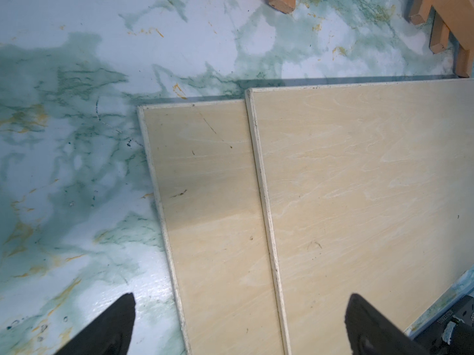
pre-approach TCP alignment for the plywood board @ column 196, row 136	3 centimeters left, then 4 centimeters up.
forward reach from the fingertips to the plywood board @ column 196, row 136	10 centimeters.
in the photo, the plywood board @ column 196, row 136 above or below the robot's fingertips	Above.
